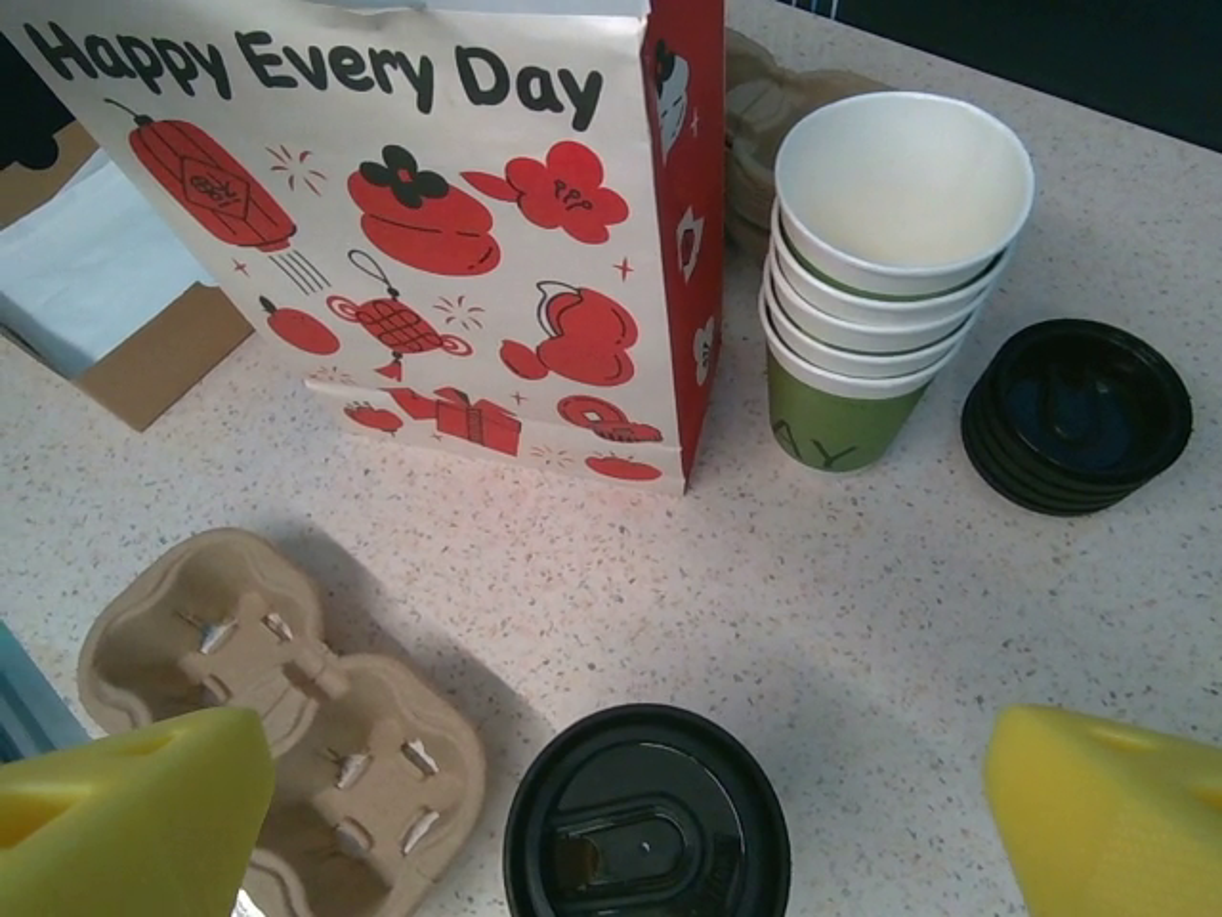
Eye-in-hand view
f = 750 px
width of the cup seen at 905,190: 8.5 cm
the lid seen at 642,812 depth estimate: 22.6 cm
